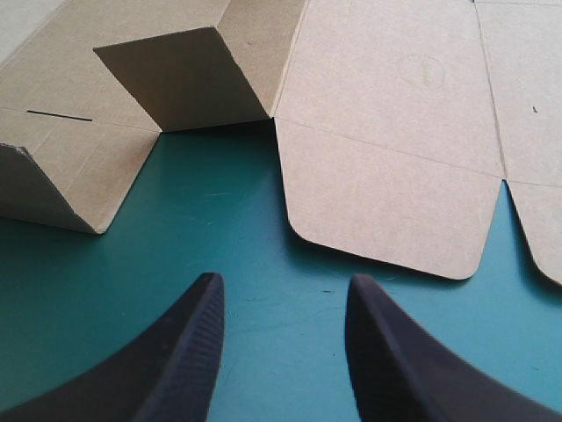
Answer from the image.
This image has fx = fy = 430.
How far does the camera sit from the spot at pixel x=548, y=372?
0.237 m.

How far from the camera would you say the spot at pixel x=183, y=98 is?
0.310 m.

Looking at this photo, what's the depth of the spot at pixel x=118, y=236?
0.289 m.

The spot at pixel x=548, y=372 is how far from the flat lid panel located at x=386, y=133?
0.187 m.

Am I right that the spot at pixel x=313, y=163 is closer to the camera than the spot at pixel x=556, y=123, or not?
Yes.

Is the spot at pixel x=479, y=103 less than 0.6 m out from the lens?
Yes.

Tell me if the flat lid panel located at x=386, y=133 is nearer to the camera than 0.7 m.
Yes.

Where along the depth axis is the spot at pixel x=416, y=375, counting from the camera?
0.073 m.

